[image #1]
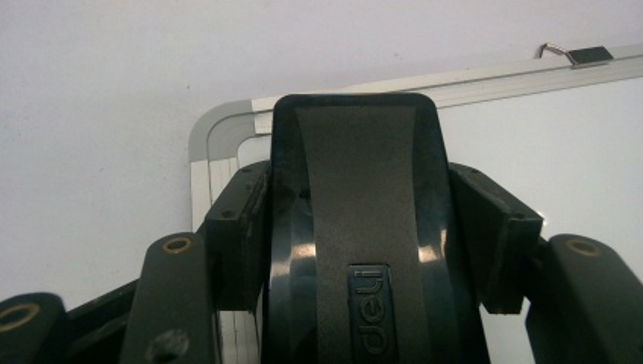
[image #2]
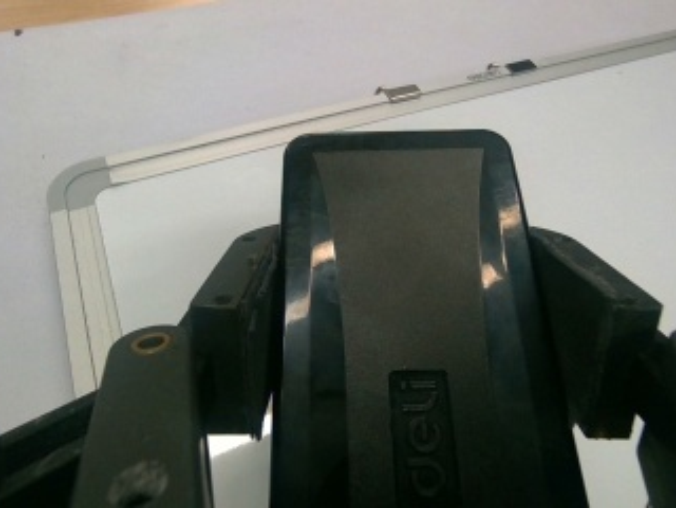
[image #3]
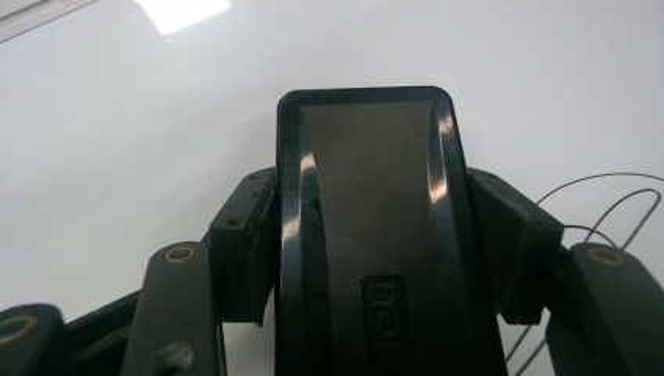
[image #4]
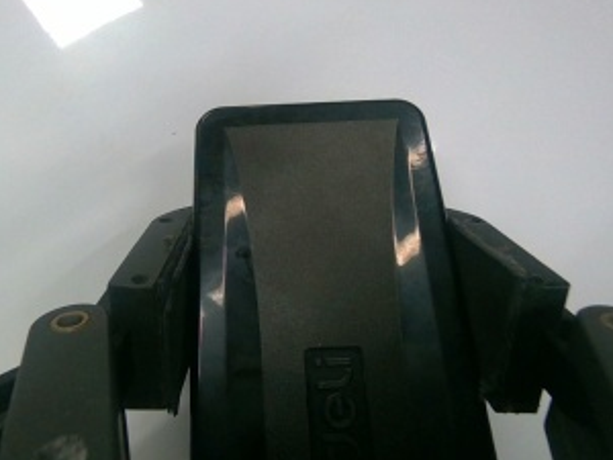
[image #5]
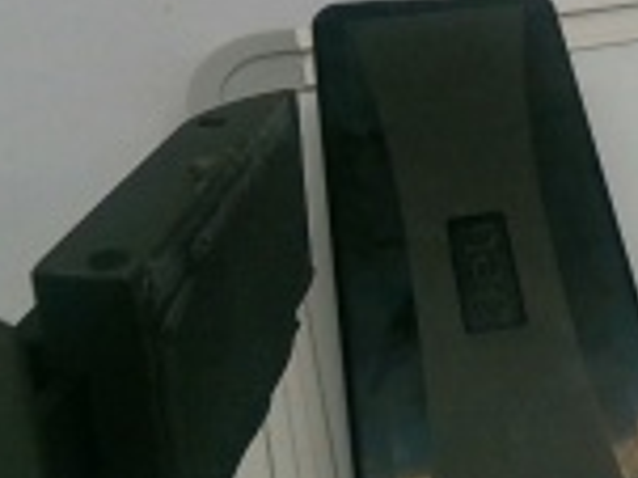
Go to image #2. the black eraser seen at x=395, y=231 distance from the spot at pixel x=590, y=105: 0.233m.
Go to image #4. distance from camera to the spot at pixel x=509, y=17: 0.179m.
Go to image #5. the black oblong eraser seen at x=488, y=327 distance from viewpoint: 0.146m.
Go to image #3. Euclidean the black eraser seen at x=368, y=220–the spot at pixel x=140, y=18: 0.143m.
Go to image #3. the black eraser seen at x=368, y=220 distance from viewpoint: 0.076m.
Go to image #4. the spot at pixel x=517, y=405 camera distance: 0.073m.
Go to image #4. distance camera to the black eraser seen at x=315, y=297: 0.076m.
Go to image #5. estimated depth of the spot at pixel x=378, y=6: 0.182m.
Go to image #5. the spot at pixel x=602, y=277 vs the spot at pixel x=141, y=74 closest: The spot at pixel x=602, y=277.
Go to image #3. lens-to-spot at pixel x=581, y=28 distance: 0.160m.
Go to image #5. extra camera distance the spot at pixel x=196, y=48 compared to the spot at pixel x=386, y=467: 0.090m.
